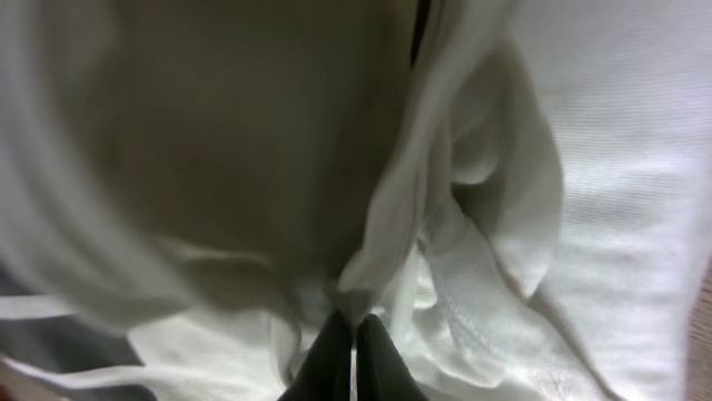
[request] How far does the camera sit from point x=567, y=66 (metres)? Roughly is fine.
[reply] 0.08 m
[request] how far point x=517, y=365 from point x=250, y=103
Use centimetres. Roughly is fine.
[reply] 12 cm
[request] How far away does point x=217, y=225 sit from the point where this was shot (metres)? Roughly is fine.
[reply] 0.12 m
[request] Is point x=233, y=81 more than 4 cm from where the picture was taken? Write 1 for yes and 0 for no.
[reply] 1
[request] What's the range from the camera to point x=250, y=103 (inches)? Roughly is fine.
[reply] 4 in
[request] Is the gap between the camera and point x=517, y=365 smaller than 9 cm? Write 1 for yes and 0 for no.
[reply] 0
